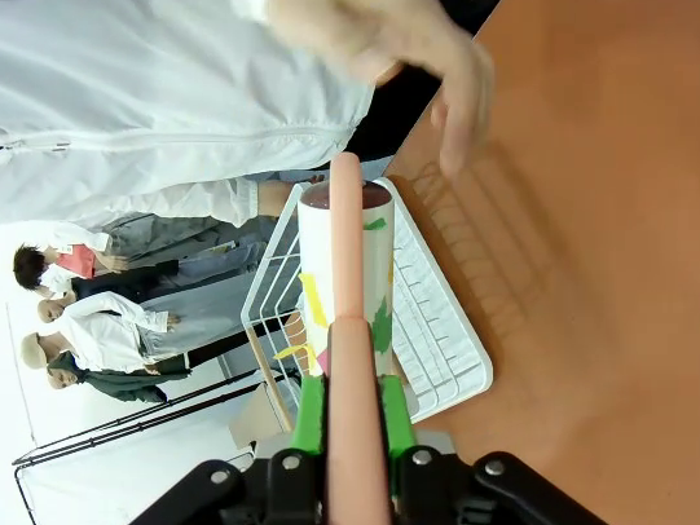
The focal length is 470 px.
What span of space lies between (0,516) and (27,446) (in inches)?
26.76

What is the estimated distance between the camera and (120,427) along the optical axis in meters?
3.281

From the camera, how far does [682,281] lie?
1.056ft

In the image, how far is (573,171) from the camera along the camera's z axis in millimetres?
401

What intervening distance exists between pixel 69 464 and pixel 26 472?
1.239 ft

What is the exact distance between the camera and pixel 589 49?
351mm

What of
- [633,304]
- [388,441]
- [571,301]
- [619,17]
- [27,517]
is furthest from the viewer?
[27,517]

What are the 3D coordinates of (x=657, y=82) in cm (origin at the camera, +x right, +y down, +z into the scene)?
(24.5, -14.8, 30.3)

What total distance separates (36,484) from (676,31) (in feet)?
13.304

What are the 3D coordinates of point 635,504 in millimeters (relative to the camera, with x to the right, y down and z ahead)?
(299, 253, 384)

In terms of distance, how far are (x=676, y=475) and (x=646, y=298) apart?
0.180m

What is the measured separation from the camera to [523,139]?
1.463 feet

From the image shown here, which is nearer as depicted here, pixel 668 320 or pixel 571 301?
pixel 668 320

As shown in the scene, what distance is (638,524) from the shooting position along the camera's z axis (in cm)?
37.9

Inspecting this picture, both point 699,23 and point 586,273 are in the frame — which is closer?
point 699,23

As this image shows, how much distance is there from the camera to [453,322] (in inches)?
23.30

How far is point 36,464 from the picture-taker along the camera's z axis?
281.7cm
